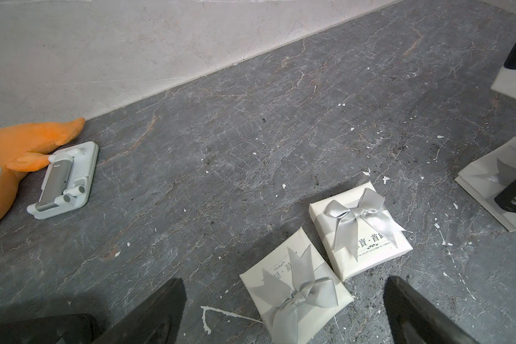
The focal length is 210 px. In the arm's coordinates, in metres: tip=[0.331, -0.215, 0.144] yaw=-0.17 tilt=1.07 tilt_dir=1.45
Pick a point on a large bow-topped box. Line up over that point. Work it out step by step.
Large bow-topped box: pixel (297, 291)
Spot straight below the gripper: (294, 307)
Error right in the picture ≈ 0.003 m
Error up in the picture ≈ 0.011 m
Picture right, in the arm's axes = (cos(yaw), sin(yaw)) = (cos(-0.17), sin(-0.17)) = (0.986, -0.169)
Picture up, in the arm's axes = (-sin(yaw), cos(yaw)) = (0.169, 0.986)
Move = error right × picture right + error up × picture up = 0.003 × (0.986, -0.169) + 0.011 × (0.169, 0.986) = (0.005, 0.010) m
New position = tip + move = (0.331, -0.215) + (0.005, 0.010) = (0.336, -0.205) m
Length of the move = √(0.005² + 0.010²) = 0.011 m
Lined up already (within 0.02 m)? 0.011 < 0.02, so yes
